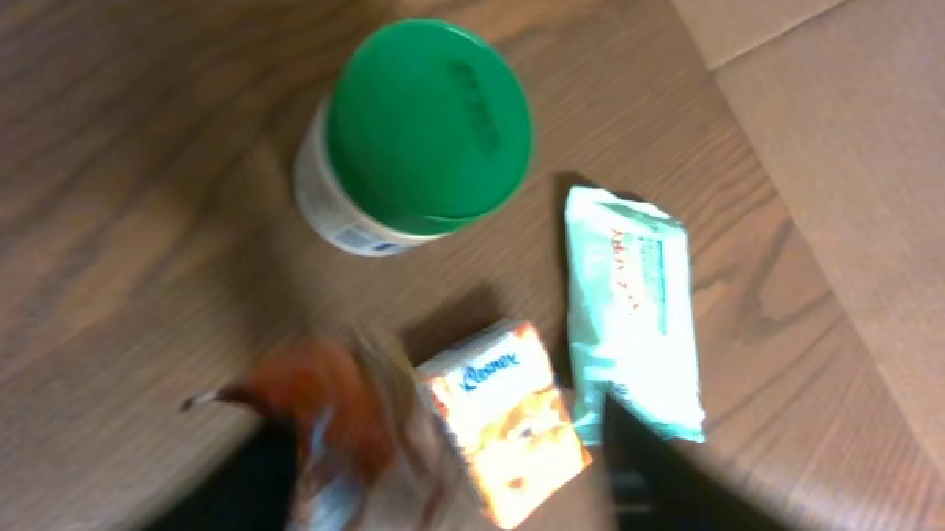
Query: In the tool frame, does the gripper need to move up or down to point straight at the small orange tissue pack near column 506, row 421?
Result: Down.
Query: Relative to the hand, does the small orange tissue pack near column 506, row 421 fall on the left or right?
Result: Right.
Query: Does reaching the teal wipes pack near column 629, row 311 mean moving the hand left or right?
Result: Right.
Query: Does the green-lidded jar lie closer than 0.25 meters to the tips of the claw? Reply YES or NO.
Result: YES.
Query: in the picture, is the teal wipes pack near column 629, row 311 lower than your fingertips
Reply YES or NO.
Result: NO.
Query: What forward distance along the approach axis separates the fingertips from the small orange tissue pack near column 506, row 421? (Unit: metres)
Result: 0.094 meters.
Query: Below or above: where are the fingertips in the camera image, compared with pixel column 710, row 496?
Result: Above.
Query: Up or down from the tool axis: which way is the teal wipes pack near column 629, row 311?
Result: Down.
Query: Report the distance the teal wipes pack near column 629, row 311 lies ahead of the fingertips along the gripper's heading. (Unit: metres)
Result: 0.163 meters.
